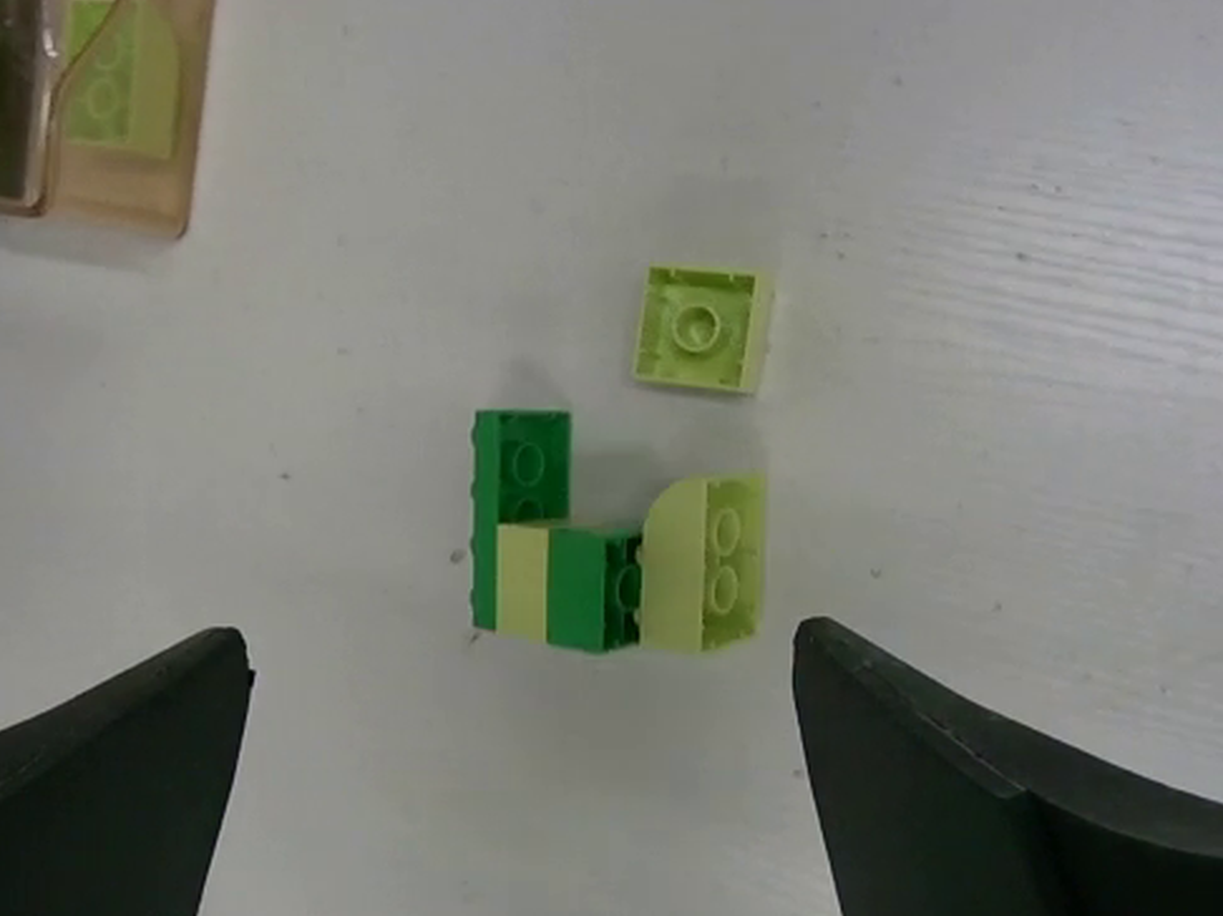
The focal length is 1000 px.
The distance from the camera to the dark green lego located at (595, 577) is 26 centimeters.
